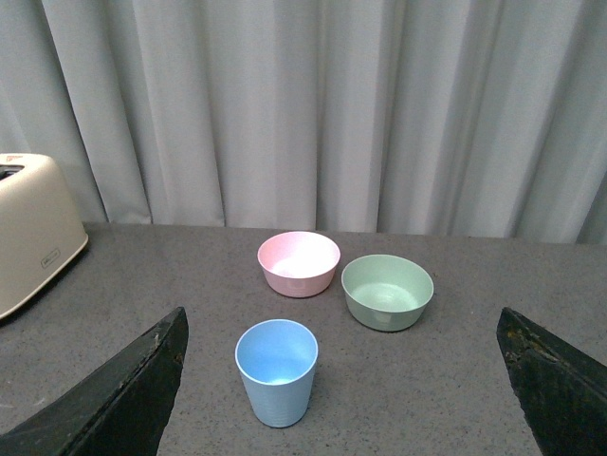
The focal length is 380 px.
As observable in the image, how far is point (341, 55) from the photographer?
1.842 ft

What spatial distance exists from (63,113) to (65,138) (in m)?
0.041

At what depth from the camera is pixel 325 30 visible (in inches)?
21.91

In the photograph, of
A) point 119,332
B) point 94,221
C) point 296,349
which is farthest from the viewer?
point 94,221

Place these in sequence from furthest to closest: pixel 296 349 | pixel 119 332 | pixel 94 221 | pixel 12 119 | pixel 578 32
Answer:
pixel 94 221
pixel 12 119
pixel 578 32
pixel 119 332
pixel 296 349

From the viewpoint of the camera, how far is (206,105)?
592 millimetres

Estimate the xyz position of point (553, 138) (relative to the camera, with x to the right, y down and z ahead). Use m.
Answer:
(0.414, -0.157, 0.621)

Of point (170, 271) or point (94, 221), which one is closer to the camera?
point (170, 271)

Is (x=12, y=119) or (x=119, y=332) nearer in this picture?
(x=119, y=332)

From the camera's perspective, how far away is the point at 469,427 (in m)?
0.367

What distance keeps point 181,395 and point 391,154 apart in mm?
490

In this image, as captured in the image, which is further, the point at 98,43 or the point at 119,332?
the point at 98,43

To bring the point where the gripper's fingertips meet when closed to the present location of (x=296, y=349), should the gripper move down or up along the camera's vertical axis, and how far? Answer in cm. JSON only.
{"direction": "down", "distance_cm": 9.7}

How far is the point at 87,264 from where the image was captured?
601 mm

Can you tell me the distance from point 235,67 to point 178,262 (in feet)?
1.032

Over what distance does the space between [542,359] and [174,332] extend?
0.275 feet

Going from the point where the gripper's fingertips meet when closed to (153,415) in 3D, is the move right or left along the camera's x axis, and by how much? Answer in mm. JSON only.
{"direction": "left", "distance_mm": 41}

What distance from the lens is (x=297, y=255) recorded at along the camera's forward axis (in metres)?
0.602

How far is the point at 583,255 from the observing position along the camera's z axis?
2.065ft

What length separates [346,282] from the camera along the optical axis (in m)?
0.514

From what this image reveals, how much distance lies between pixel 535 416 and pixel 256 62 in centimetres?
56.2

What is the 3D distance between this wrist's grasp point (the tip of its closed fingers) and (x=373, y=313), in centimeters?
37.2

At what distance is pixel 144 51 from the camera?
52.8 centimetres

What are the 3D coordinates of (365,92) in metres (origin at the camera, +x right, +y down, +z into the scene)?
(0.093, -0.211, 0.569)

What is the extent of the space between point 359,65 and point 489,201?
33.8 cm

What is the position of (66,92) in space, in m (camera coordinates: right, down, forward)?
(-0.382, -0.225, 0.602)

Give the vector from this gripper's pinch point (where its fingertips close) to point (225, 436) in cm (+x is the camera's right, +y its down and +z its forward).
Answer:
(-8.4, 17.3, 26.0)
